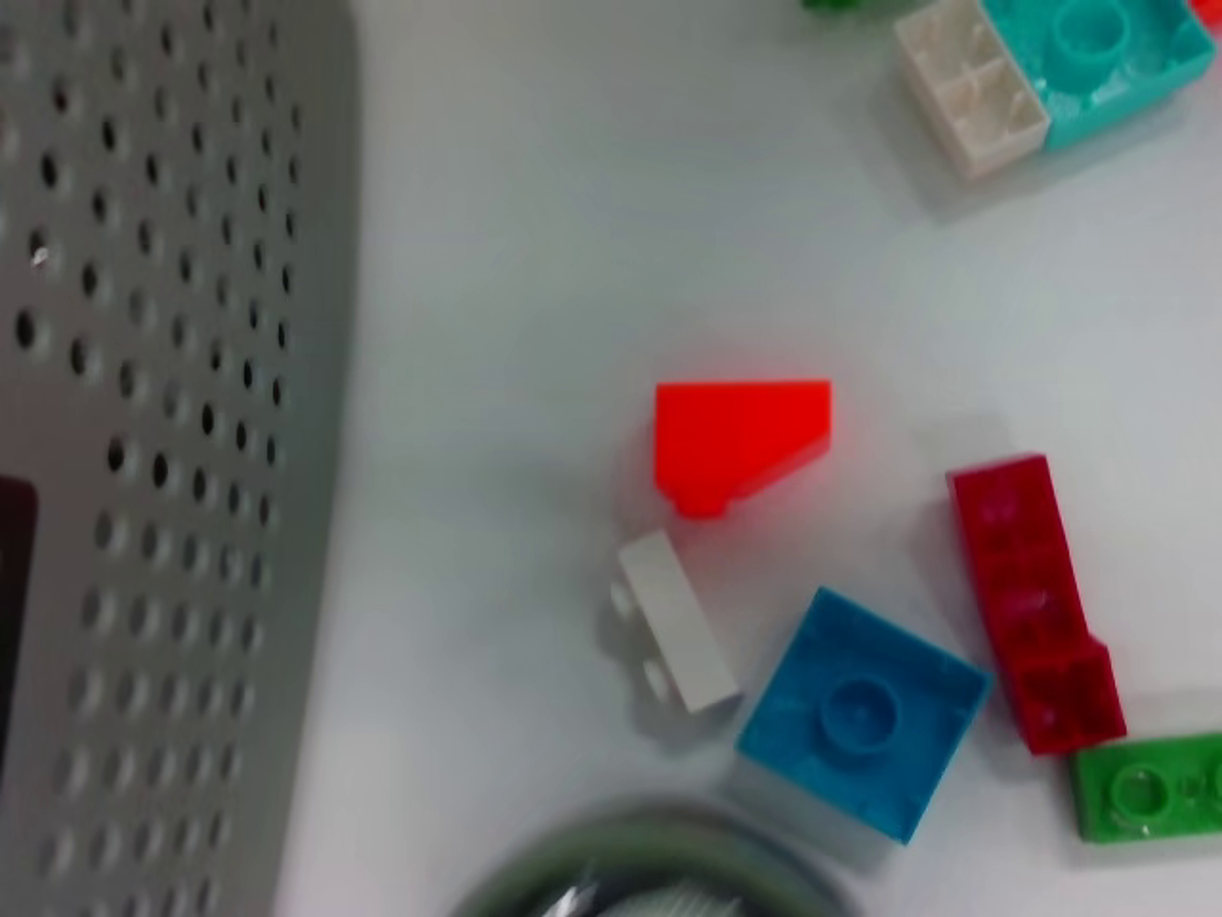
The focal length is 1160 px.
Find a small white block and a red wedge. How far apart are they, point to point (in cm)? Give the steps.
Small white block: pixel (673, 621), depth ≈ 19.9 cm
Red wedge: pixel (739, 438), depth ≈ 20.2 cm
Difference across the image ≈ 3.4 cm
Depth difference = 20.2 - 19.9 = 0.3 cm
Distance = √(difference across the image² + depth difference²) = √(3.4² + 0.3²) = 3.4 cm
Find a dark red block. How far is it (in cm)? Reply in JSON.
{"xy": [1033, 600], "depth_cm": 19.3}
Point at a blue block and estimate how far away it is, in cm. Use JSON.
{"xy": [862, 713], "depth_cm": 19.5}
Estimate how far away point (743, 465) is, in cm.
20.2
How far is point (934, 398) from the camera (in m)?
0.212
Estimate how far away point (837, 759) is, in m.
0.193
